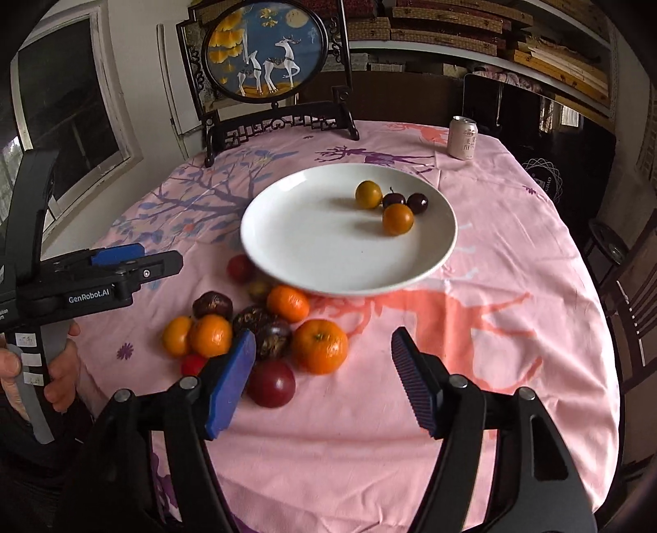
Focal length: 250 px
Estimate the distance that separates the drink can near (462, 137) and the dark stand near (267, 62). 482mm
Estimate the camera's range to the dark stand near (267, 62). 446mm
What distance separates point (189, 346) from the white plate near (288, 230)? 183mm
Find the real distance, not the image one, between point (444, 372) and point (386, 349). 129mm
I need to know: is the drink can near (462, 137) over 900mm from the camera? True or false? false
